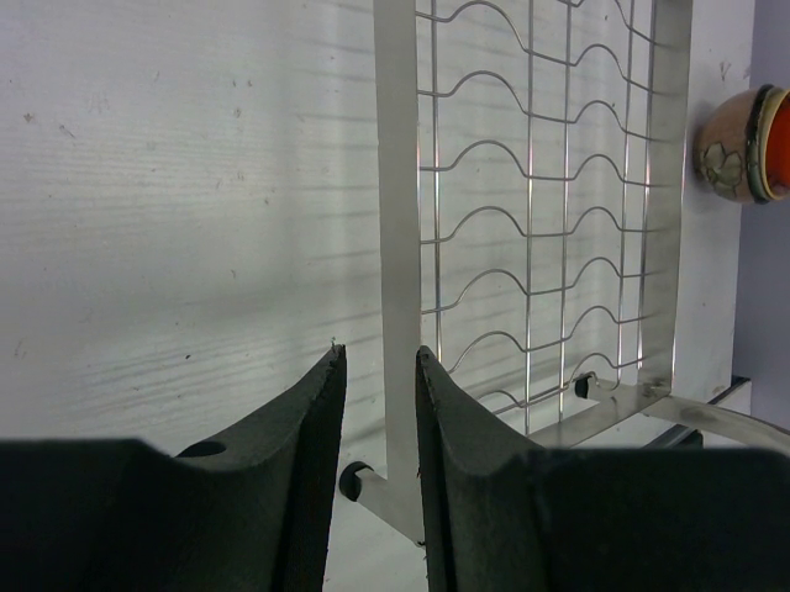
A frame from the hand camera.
[INFO] axial distance tip to the dish rack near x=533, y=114: 274 mm
[INFO] the dish rack side relative to gripper (left/right): right
